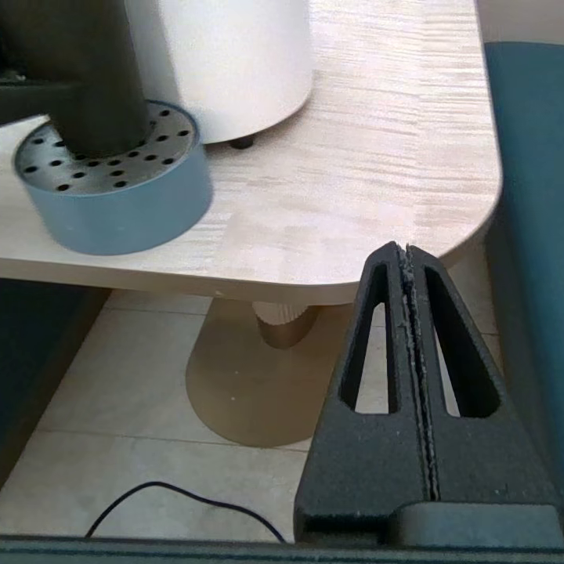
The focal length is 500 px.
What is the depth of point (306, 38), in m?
0.422
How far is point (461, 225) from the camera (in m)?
0.357
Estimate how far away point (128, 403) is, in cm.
106.8
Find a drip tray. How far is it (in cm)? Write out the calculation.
Location: (118, 197)
Edge pixels: (31, 200), (207, 162)
Size in the image = sqrt((207 - 31)^2 + (200 - 162)^2) = 180 px
True size ≈ 11.3 cm
Depth = focal length * true size / size in the image = 500 * 11.3 / 180 = 31.4 cm
